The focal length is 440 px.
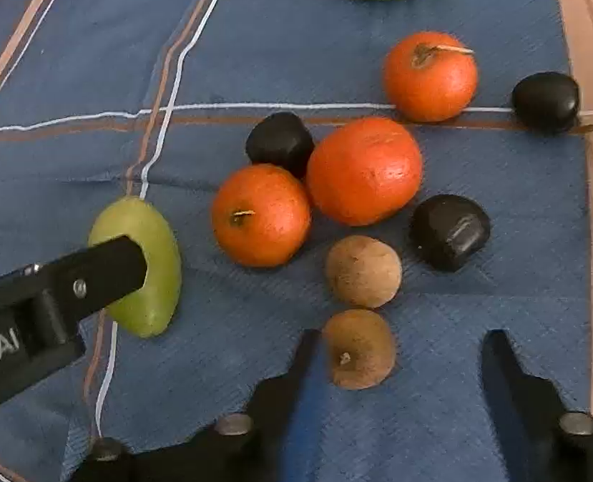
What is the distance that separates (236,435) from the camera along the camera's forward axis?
7.8 cm

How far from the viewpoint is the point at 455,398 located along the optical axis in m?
0.133

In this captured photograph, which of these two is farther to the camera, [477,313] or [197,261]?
[197,261]

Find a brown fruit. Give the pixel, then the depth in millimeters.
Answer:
(360, 347), 132 millimeters

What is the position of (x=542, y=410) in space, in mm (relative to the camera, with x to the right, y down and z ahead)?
(47, 35, 72)

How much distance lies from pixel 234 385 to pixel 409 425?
0.065 m

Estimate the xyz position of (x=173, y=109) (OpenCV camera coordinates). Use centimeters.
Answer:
(-6.4, -6.4, 20.8)

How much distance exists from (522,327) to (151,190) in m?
0.166

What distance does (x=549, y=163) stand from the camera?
5.68 inches

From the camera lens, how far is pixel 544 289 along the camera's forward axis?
133 mm

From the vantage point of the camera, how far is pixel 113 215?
0.161 m

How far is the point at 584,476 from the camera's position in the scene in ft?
0.174

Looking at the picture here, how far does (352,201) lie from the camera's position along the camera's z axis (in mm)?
138

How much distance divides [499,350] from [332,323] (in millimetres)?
58

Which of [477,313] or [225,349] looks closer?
[477,313]

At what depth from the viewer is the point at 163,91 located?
21.5cm

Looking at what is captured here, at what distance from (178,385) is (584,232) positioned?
16.6 cm
